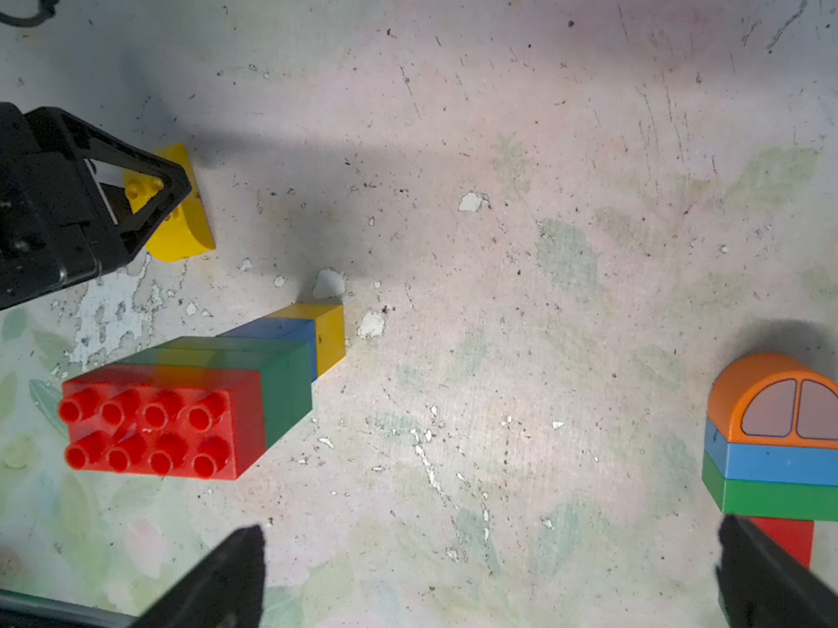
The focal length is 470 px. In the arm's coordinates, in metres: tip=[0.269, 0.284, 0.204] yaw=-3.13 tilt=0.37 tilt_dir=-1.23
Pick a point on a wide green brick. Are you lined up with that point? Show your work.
Wide green brick: at (806, 502)
Spot straight below the gripper: (521, 326)
Offset right in the image ≈ 0.151 m
Offset up in the image ≈ -0.076 m
Image right, in the arm's axes = (cos(yaw), sin(yaw)) = (cos(-3.13), sin(-3.13)) = (-1.000, -0.012)
Image up, in the arm's axes = (-sin(yaw), cos(yaw)) = (0.012, -1.000)
Move = offset right * image right + offset up * image up = 0.151 * (-1.000, -0.012) + (-0.076) * (0.012, -1.000) = (-0.152, 0.074) m
New position = tip + move = (0.269, 0.284) + (-0.152, 0.074) = (0.117, 0.358) m
Length of the move = sqrt((-0.152)^2 + 0.074^2) = 0.169 m
Lined up (within 0.02 m)? 0.169 >= 0.02, so no
